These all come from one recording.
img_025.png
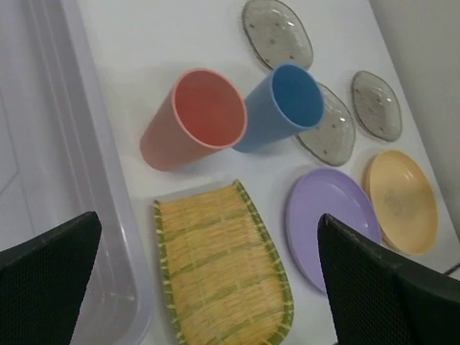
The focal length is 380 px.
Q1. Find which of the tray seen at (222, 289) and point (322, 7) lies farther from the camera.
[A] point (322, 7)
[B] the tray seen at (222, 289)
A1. A

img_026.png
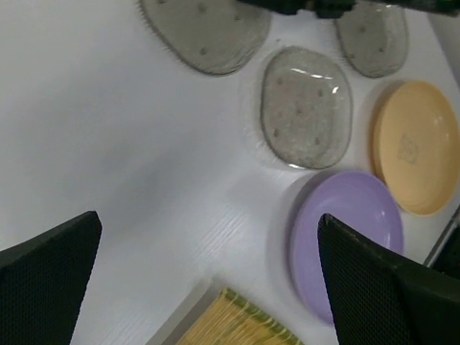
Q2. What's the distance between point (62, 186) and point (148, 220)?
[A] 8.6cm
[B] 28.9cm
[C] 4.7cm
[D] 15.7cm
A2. A

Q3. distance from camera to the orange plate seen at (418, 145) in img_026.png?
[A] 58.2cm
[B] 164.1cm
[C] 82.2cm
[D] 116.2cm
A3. A

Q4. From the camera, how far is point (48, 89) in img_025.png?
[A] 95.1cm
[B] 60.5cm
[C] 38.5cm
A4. C

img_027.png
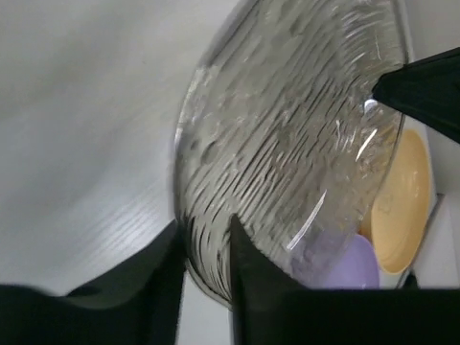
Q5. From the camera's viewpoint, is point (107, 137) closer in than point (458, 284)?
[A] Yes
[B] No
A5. A

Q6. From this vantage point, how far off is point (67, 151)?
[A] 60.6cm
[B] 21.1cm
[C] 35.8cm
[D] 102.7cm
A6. B

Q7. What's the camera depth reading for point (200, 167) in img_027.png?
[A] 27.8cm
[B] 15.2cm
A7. B

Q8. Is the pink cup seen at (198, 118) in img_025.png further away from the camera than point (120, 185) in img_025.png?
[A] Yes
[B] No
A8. A

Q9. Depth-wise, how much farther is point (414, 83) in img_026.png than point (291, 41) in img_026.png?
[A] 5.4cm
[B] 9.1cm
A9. B

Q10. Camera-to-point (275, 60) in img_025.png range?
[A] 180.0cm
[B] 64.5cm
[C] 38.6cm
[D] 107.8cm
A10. B

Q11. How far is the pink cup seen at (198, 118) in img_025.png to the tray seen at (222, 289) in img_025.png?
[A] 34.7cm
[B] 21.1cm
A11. B

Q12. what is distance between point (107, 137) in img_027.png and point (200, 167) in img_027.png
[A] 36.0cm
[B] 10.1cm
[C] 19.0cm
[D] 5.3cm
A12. B

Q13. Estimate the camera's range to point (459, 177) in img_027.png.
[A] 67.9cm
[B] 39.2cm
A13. A

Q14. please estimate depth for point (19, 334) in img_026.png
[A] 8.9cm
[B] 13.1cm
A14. A

